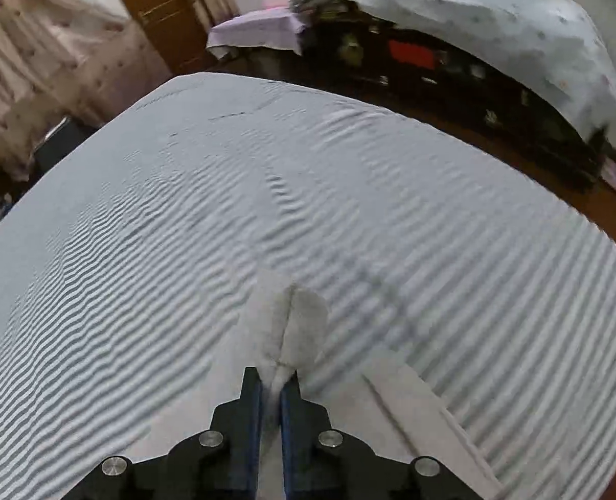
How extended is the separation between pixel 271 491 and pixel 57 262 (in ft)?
1.727

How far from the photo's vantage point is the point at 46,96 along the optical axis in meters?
1.881

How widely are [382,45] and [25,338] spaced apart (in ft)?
5.471

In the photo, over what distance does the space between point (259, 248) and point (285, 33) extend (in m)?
1.801

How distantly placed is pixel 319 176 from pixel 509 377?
30.5cm

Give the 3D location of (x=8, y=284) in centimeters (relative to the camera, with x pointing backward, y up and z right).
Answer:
(-44.9, -4.8, -65.6)

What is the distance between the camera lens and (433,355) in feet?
0.706

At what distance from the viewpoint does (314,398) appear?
0.214 m

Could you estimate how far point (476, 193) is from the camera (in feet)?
1.036

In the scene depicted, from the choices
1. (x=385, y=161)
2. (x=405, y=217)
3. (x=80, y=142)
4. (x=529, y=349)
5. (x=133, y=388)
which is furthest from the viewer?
(x=80, y=142)

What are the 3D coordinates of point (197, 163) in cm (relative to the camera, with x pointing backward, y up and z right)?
(-49.3, 15.2, -18.3)

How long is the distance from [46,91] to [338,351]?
10.904 feet

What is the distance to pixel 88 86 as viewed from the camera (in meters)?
2.148

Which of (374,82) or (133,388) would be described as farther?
(374,82)

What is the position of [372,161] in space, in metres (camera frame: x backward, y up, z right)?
(-0.386, 0.115, 0.084)

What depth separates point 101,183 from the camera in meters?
0.578

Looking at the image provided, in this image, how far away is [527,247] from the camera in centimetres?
25.8

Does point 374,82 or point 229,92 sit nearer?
point 229,92

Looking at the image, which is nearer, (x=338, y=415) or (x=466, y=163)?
(x=338, y=415)

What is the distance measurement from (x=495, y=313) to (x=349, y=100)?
1.487 feet

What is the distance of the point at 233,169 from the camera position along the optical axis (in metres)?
0.448

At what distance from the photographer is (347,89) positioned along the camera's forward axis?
161.2cm

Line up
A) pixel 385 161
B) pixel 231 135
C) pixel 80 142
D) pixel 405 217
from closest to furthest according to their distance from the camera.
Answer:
1. pixel 405 217
2. pixel 385 161
3. pixel 231 135
4. pixel 80 142
